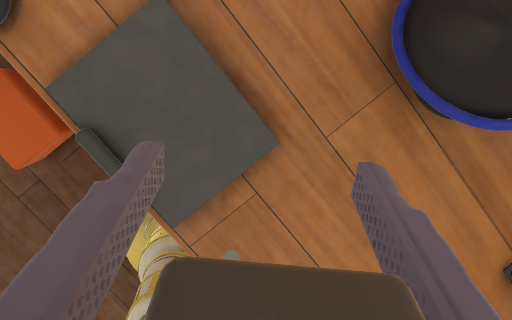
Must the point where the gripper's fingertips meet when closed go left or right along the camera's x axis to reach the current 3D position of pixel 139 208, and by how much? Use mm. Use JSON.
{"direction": "left", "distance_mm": 40}

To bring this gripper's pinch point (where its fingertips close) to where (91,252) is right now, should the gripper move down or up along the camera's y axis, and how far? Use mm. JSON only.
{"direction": "down", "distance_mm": 19}

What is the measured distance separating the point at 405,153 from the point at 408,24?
0.21 metres

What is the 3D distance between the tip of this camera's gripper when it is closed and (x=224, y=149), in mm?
410

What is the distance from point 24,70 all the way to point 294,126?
15.82 inches

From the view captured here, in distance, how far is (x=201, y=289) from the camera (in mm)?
44

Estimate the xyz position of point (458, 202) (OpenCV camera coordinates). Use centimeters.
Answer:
(34.2, 7.2, 67.2)

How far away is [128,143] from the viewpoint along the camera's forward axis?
0.56 meters

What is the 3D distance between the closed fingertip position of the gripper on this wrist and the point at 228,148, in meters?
0.41

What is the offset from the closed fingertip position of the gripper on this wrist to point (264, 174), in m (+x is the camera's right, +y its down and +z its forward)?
(0.012, 0.019, 0.462)

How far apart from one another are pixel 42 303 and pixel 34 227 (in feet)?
4.86

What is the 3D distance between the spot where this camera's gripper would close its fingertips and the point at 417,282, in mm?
82

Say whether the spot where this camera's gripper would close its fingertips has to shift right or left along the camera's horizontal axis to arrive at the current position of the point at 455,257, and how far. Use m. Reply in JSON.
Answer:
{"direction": "right", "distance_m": 0.053}

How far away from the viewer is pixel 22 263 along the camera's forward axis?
138.1 centimetres

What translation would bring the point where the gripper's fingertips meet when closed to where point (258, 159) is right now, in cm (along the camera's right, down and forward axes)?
(0.2, -0.5, 41.5)

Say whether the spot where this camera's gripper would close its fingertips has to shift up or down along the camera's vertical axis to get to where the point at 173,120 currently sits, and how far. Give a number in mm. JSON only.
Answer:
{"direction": "up", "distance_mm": 60}

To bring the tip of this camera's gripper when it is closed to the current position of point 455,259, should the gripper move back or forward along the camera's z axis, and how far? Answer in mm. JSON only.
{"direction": "back", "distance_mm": 60}

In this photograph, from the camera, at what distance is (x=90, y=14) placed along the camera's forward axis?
0.56 meters

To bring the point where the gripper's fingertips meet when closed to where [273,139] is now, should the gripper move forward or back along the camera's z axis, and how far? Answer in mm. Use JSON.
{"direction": "forward", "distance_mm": 411}

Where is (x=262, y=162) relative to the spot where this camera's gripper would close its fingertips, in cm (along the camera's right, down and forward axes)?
(0.9, 0.0, 45.8)
